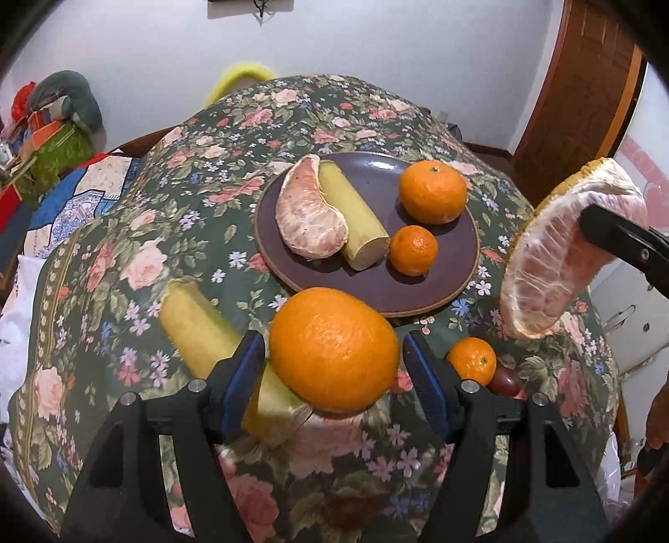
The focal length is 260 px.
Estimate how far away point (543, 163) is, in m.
1.399
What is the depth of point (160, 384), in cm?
11.6
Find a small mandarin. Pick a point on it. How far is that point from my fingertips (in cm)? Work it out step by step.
Where the fingertips would meet: at (334, 336), depth: about 13.1 cm
Small mandarin: at (413, 249), depth: about 17.0 cm
Ahead = object depth - fingertip depth = 17.0 - 13.1 = 3.9 cm
Right of the fingertips: about 5.4 cm
Down from the fingertips: about -4.8 cm
Straight-line distance = sqrt(ahead^2 + right^2 + down^2) = sqrt(3.9^2 + 5.4^2 + (-4.8)^2) = 8.2 cm
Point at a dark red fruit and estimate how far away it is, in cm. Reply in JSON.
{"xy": [506, 382], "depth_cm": 12.6}
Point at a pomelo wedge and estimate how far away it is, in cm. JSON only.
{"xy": [309, 221], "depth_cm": 17.9}
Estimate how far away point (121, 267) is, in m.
0.159
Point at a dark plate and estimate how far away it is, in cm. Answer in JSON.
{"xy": [371, 292], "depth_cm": 17.9}
